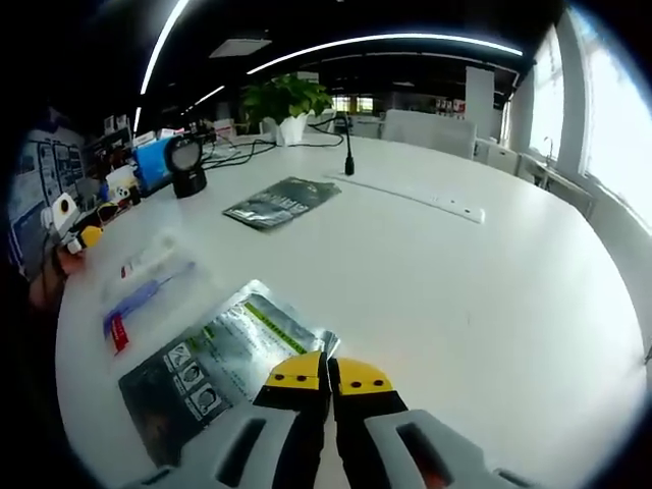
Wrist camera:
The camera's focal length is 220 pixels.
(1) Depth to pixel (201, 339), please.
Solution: Roughly 0.121 m
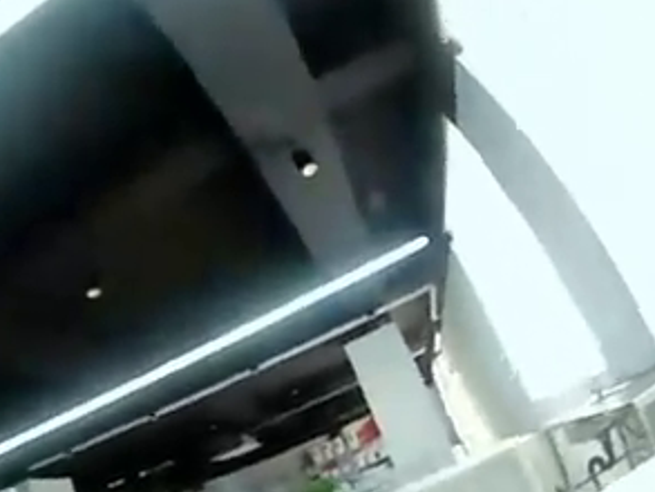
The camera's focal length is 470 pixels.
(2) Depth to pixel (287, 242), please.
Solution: Roughly 3.471 m
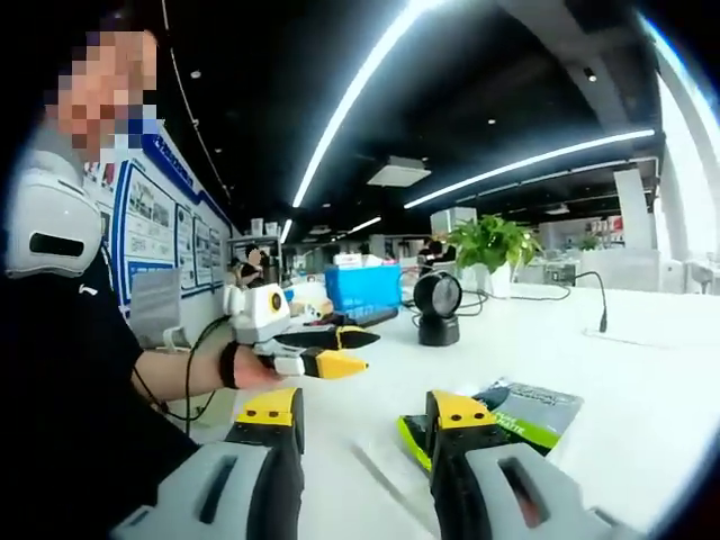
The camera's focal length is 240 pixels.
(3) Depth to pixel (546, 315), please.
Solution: Roughly 0.483 m
